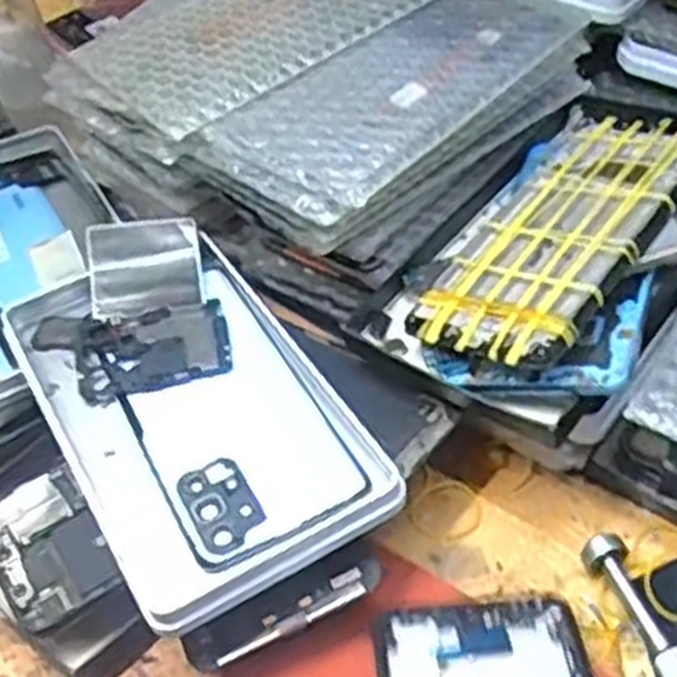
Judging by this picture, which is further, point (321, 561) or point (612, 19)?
point (612, 19)

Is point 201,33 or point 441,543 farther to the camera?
point 201,33

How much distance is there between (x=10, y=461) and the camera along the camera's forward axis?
420 mm

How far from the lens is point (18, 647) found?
37.3 centimetres

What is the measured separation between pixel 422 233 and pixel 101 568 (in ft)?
0.639

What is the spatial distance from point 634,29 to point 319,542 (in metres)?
0.304

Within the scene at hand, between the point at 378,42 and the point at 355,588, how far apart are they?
0.776ft

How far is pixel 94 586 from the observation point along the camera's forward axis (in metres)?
0.367

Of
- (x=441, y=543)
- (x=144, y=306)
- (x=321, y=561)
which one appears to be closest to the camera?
(x=321, y=561)

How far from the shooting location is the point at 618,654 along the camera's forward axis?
1.122ft

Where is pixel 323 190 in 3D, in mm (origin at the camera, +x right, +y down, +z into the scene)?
(-6, -57, 374)

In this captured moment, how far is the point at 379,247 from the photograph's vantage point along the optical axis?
0.416 metres

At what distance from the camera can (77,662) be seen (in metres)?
0.356

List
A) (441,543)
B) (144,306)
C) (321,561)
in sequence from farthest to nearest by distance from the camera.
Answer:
1. (144,306)
2. (441,543)
3. (321,561)

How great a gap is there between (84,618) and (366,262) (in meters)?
0.180

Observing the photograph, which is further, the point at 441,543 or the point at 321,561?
the point at 441,543

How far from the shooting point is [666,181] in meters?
0.391

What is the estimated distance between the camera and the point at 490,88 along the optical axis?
40.2 centimetres

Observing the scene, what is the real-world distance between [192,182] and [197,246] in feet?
0.111

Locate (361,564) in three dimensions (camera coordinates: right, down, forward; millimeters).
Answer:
(9, 83, 354)

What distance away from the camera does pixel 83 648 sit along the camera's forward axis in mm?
357

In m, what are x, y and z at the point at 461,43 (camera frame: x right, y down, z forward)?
(0.055, -0.132, 0.429)

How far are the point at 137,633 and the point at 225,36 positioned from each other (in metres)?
0.255
